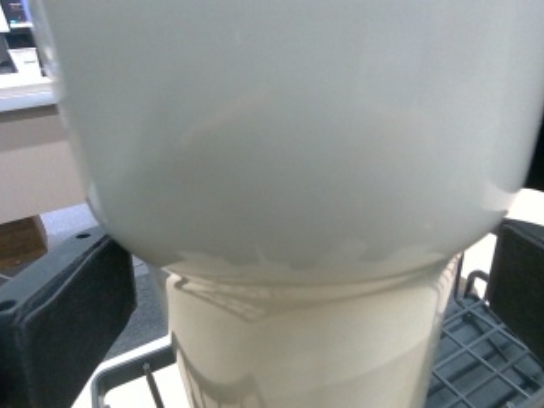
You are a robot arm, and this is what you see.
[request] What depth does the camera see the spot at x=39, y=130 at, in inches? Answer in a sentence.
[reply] The z-distance from the camera to the spot at x=39, y=130 is 45.6in.
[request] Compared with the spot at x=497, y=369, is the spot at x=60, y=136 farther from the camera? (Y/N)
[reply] Y.
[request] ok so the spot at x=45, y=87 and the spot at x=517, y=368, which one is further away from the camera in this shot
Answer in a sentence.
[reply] Between the spot at x=45, y=87 and the spot at x=517, y=368, the greater distance from the camera belongs to the spot at x=45, y=87.
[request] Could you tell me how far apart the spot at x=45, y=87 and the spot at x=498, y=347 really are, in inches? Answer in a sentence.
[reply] The straight-line distance between the spot at x=45, y=87 and the spot at x=498, y=347 is 51.3in.
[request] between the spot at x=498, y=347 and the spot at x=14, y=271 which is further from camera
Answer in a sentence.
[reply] Measured from the camera, the farther of the spot at x=498, y=347 and the spot at x=14, y=271 is the spot at x=14, y=271.
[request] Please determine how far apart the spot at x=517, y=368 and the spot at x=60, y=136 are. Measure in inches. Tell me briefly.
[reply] Straight-line distance, the spot at x=517, y=368 to the spot at x=60, y=136: 51.8in.
